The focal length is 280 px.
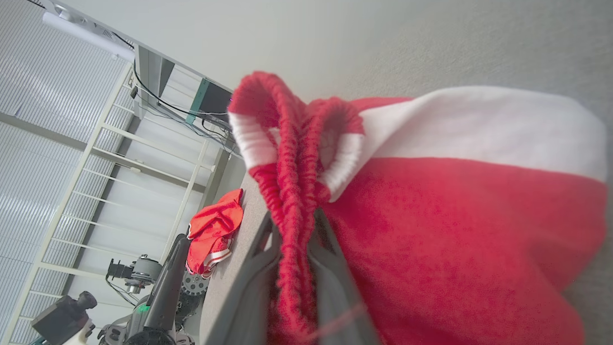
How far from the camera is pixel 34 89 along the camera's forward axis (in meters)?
2.068

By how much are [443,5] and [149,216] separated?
2.857 m

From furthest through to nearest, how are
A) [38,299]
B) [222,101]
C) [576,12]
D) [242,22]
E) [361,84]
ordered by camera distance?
1. [38,299]
2. [222,101]
3. [242,22]
4. [361,84]
5. [576,12]

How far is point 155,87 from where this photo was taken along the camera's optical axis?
1320mm

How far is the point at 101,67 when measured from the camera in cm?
231.9

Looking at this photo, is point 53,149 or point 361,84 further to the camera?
point 53,149

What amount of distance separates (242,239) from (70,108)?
2.664 meters

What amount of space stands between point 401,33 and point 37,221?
9.674ft

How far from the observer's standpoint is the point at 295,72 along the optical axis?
854mm

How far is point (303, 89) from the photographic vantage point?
0.913 metres

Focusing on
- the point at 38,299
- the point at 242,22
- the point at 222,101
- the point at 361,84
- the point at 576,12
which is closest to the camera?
the point at 576,12

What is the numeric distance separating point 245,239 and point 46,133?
8.819 feet

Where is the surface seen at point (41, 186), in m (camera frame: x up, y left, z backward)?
(-0.108, 2.175, -2.080)

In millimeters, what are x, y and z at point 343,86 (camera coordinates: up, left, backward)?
(103, -44, -345)

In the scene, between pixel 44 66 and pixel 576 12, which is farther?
pixel 44 66

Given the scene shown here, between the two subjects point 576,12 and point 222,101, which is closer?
point 576,12

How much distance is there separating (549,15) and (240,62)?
83.9 cm

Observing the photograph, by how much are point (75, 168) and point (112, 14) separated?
2.027 metres

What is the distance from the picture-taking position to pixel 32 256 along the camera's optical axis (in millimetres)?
2026

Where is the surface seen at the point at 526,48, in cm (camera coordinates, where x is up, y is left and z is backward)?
(6.6, -11.8, -15.5)

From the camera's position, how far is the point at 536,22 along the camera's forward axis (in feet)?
0.515

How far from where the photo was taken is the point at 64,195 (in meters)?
2.161

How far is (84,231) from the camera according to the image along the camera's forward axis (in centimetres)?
223.4
